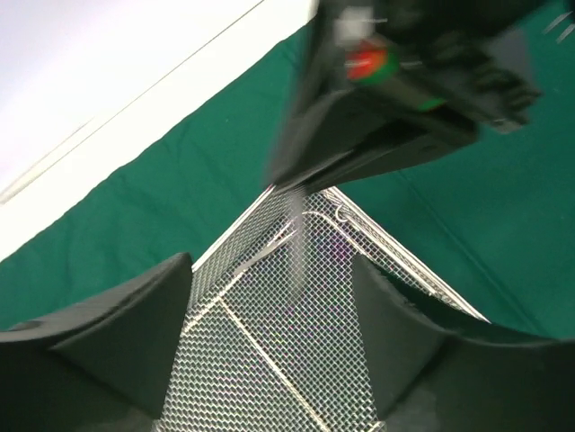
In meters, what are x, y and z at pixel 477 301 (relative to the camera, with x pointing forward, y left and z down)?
(0.341, -0.187, 0.079)

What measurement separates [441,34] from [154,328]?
119 mm

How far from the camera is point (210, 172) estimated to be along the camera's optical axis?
0.454 metres

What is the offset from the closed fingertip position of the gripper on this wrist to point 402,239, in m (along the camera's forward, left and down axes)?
(0.223, -0.129, 0.004)

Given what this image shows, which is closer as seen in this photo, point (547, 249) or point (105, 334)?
point (105, 334)

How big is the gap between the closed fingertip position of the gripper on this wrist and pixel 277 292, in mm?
254

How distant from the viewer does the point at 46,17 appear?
41.5 centimetres

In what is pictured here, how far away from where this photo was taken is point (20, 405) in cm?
5.7

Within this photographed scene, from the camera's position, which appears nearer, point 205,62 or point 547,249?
point 547,249

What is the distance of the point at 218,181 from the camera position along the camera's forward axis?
44.8 cm

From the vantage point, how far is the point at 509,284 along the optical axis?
13.28 inches

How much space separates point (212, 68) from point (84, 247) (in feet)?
0.996

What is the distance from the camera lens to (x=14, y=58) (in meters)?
0.430

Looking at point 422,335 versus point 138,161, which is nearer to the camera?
point 422,335

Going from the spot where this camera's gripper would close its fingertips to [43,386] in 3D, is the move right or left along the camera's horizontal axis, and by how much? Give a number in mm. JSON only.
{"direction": "left", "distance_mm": 36}

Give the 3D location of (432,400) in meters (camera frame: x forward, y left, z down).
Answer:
(0.070, -0.030, 0.036)

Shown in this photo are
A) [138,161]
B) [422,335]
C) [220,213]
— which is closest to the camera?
[422,335]

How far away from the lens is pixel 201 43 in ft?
1.688

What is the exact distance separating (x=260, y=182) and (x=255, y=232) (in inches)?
2.74

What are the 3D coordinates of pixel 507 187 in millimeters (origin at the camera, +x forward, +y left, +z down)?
(357, -226, -33)

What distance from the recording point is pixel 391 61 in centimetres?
9.4

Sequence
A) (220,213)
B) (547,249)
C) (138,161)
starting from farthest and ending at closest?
(138,161) → (220,213) → (547,249)

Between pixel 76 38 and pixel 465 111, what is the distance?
1.679ft

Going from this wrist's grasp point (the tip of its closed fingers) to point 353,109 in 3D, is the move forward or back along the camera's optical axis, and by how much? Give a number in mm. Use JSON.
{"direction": "back", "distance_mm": 37}

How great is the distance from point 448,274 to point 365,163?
0.260 metres

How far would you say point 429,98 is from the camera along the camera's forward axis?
10.6cm

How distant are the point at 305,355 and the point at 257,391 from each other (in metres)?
0.066
